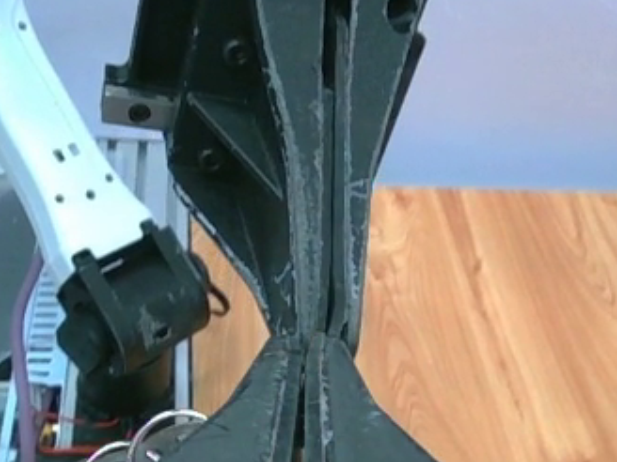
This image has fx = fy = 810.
(1) How far away from the viewer does the surface at <506, 415> sit, in centimeters? Answer in JSON.
Solution: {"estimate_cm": 61.5}
(2) Of the surface at <226, 49> and the surface at <72, 168>, is the latter farther from the camera? Answer in JSON.
Solution: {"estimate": true}
(3) Camera distance of the surface at <12, 359>, in centimeters? Answer in JSON.
Solution: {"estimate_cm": 59.3}
(4) Quick one: depth of the surface at <599, 92>, in centimeters? Answer in JSON.
Solution: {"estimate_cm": 82.1}
(5) what is distance of the surface at <553, 391> to the camera
I need it in centimeters. Answer in JSON.
Solution: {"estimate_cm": 63.7}
(6) Depth reading at the surface at <448, 440>, in centimeters? Answer in JSON.
Solution: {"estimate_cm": 59.2}
